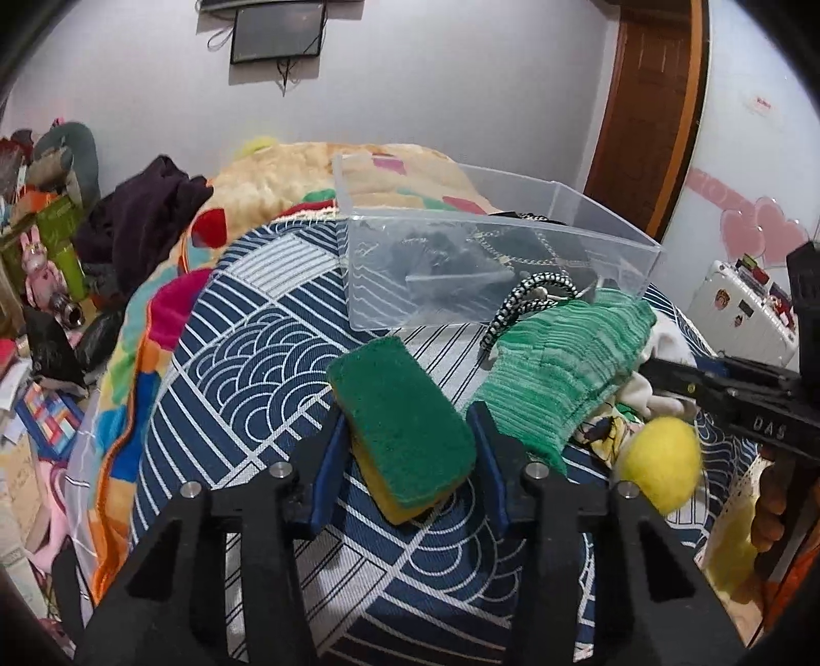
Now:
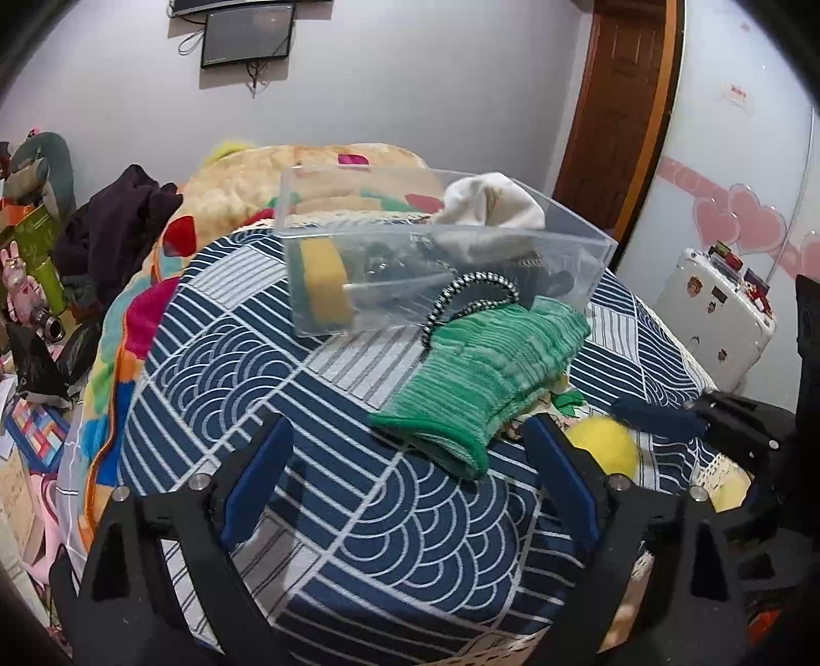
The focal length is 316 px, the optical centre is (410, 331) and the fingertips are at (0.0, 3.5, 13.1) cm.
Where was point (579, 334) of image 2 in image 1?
[646, 324]
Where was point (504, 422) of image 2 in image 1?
[577, 425]
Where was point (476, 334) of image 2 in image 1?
[543, 335]
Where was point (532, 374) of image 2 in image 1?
[604, 372]
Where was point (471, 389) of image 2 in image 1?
[544, 393]
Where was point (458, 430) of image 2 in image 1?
[533, 438]
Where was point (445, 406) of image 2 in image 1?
[518, 414]
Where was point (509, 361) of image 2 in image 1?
[580, 360]
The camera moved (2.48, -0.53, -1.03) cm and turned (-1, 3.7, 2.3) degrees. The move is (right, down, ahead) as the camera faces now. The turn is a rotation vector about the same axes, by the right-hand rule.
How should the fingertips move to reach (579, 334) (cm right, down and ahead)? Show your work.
Match in image 1: (646, 324)
Lens distortion: too large to triangulate
Depth by eye ≈ 15.2 cm
Right of the camera ≈ 9.0 cm
Down from the camera ≈ 0.2 cm
From the fingertips = (right, down, depth) − fingertips = (9.0, 0.2, 15.2) − (0.0, 3.5, 13.1) = (9.0, -3.3, 2.1) cm
If I closed now, would that point be between the fingertips? no
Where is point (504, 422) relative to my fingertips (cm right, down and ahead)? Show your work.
Match in image 1: (577, 425)
Lens distortion: too large to triangulate
Depth by eye ≈ 14.0 cm
Right of the camera ≈ 4.4 cm
Down from the camera ≈ 4.3 cm
From the fingertips = (right, down, depth) − fingertips = (4.4, 4.3, 14.0) − (0.0, 3.5, 13.1) = (4.4, 0.8, 0.9) cm
If I closed now, would that point be between the fingertips? maybe
